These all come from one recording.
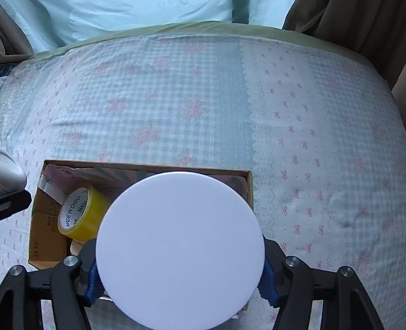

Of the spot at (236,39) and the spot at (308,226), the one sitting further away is the spot at (236,39).
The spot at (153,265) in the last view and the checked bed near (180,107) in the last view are 35.5 cm apart.
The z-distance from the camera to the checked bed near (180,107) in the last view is 38.9 cm.
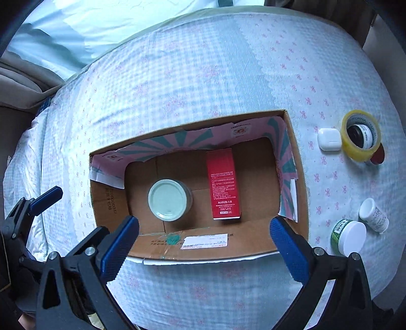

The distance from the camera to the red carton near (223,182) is 22.8 cm.
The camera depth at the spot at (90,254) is 6.1 cm.
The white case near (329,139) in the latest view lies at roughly 21.4 cm from the camera.
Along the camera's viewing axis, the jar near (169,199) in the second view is 24.7 cm out.
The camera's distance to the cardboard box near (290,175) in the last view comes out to 17.8 cm.
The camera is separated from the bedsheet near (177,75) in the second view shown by 29.9 cm.
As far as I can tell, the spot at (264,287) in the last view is 23.4 cm from the camera.
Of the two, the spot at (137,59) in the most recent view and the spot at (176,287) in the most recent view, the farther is the spot at (137,59) in the most recent view.
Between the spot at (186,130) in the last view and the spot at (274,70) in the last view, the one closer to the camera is the spot at (186,130) in the last view.
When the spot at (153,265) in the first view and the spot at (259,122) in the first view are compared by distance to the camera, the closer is the spot at (153,265) in the first view.
